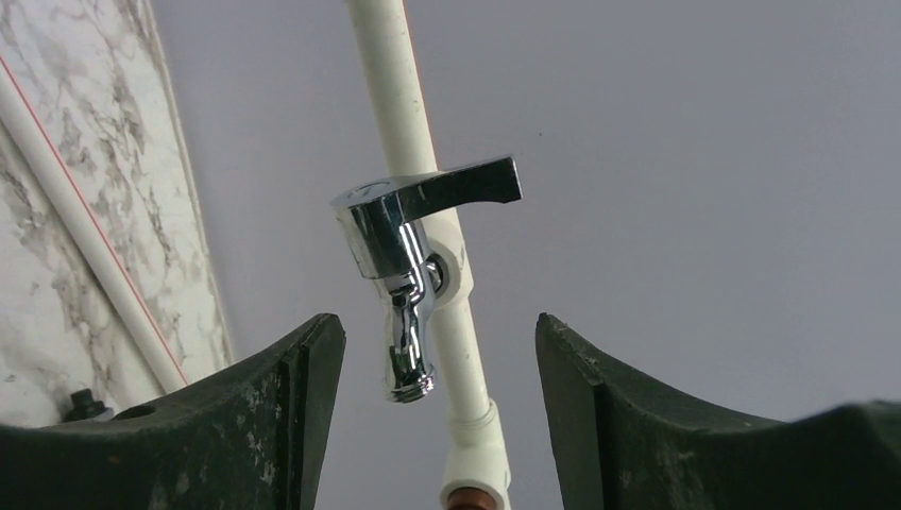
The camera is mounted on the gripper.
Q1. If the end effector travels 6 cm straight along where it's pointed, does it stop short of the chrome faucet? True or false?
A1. False.

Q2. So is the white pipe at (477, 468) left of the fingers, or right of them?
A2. Right.

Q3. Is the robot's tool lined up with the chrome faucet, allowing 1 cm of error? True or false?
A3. False.

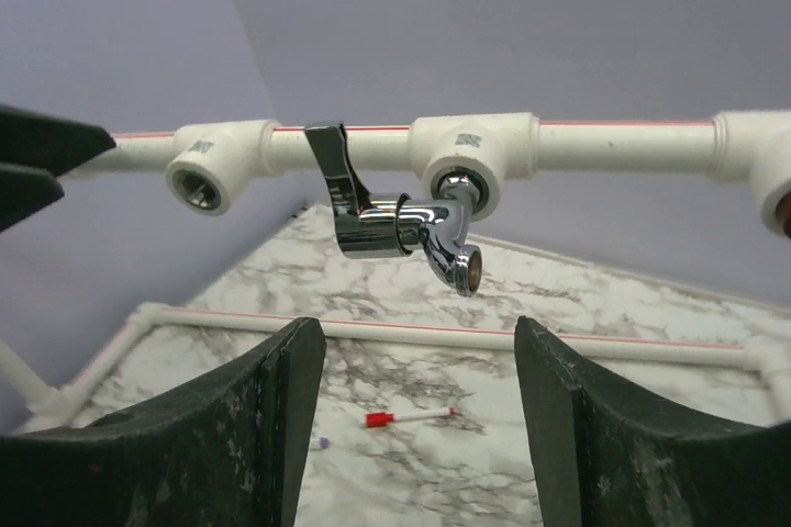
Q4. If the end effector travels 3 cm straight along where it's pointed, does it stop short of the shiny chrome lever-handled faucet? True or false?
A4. True.

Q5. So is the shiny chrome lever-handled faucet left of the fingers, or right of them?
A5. Left.

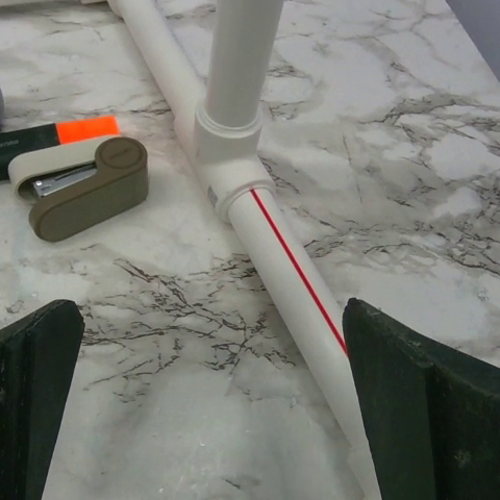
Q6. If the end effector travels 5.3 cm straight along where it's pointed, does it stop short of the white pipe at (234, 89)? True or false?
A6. True.

